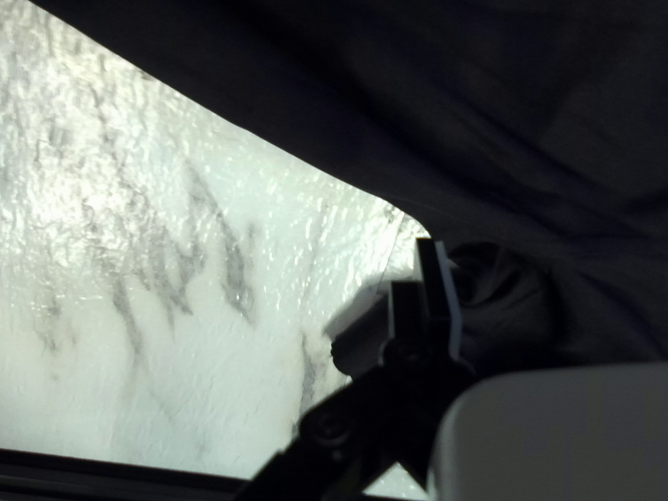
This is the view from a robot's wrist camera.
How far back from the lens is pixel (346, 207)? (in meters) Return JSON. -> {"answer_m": 0.214}
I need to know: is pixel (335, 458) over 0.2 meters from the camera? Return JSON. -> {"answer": false}
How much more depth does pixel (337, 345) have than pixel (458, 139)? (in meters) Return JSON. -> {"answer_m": 0.041}
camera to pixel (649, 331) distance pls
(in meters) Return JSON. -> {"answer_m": 0.229}
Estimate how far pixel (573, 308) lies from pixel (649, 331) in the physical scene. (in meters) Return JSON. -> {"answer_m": 0.044}
